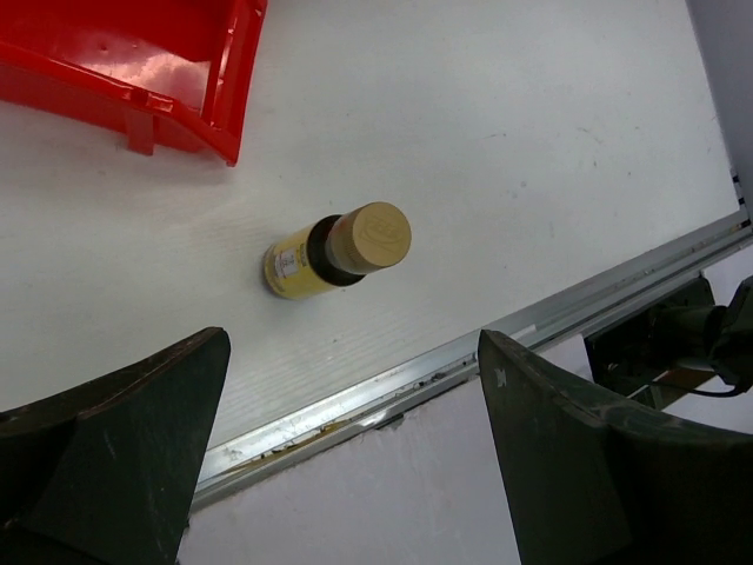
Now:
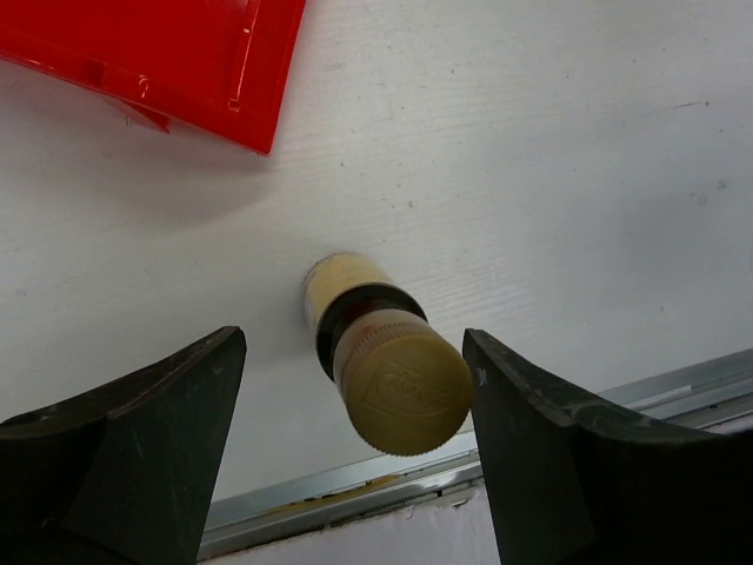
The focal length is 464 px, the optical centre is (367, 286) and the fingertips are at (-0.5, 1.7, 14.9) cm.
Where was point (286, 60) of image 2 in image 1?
[244, 101]
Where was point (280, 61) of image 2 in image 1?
[240, 102]
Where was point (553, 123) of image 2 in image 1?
[415, 147]
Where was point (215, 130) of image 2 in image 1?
[209, 141]
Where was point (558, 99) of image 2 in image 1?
[416, 132]
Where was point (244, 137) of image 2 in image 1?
[223, 149]
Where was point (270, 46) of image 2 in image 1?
[233, 91]
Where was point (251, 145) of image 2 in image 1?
[226, 155]
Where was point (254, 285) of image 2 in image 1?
[224, 268]
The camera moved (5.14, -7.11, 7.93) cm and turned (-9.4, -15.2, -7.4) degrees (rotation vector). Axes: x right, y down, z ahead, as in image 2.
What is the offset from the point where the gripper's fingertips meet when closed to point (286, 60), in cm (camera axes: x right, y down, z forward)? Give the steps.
Same point in image 1: (244, 101)
Lens distortion: small
Corrected for the turn = (244, 101) rotated by (9.4, 15.2, 7.4) degrees = (396, 5)
Shift in x = 396 - 286 = 110 px
Pixels from centre = 396 - 367 = 29 px
Depth = (focal length * move right - pixels from centre * move ahead) / shift = (464 * 5.14 - 29 * 7.93) / 110 = (2384.96 - 229.97) / 110 = 2154.99 / 110 = 19.6 cm
Right of the camera = (x - centre x) * depth / focal length = (286 - 367) * 19.6 / 464 = -3.4 cm
Down from the camera = (y - centre y) * depth / focal length = (60 - 286) * 19.6 / 464 = -9.5 cm
From the fingertips = (right, down, depth) - fingertips = (-3.4, -9.5, 19.6) - (-0.5, 1.7, 14.9) = (-2.9, -11.2, 4.7) cm
Between the fingers? no
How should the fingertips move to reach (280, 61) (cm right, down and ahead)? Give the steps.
Same point in image 1: (240, 102)
Lens distortion: small
Corrected for the turn = (240, 102) rotated by (9.4, 15.2, 7.4) degrees = (392, 6)
Shift in x = 392 - 280 = 112 px
Pixels from centre = 392 - 367 = 25 px
Depth = (focal length * move right - pixels from centre * move ahead) / shift = (464 * 5.14 - 25 * 7.93) / 112 = (2384.96 - 198.25) / 112 = 2186.71 / 112 = 19.5 cm
Right of the camera ~ -3.7 cm
Down from the camera ~ -9.6 cm
From the fingertips = (right, down, depth) - fingertips = (-3.7, -9.6, 19.5) - (-0.5, 1.7, 14.9) = (-3.2, -11.3, 4.6) cm
Between the fingers? no
